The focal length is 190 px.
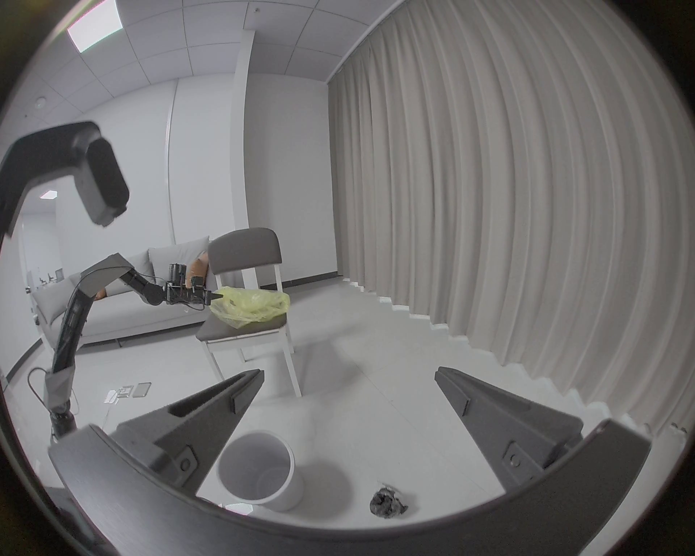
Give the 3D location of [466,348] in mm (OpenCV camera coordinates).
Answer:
(760, 448, 1024)

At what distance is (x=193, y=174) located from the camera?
1.58 metres

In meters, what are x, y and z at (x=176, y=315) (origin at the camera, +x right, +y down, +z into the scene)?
(-1.415, 0.303, 1.199)

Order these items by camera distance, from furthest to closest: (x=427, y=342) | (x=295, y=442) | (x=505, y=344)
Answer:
(x=427, y=342), (x=505, y=344), (x=295, y=442)

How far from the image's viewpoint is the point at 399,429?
621 millimetres

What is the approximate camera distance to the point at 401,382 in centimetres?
86.8

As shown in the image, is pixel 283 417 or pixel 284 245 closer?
pixel 283 417

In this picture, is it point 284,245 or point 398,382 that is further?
point 284,245

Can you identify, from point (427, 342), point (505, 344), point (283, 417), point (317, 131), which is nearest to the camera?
point (283, 417)

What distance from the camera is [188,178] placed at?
1572mm

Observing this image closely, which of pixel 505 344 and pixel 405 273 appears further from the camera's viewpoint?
pixel 405 273

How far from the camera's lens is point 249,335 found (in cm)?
66.7

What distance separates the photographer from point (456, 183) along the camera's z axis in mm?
996

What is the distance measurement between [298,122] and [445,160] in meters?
2.01

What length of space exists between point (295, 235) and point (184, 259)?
1.32 m

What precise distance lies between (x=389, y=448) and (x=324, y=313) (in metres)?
1.25

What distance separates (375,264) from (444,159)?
116.4cm

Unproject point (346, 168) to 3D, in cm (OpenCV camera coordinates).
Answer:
(-0.3, -128.4, 198.9)

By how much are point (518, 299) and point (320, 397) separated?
1.10 m

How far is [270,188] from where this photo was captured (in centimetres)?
203.8

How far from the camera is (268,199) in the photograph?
2.06 m

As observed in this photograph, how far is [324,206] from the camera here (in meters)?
2.38

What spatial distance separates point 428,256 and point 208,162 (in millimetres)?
2475
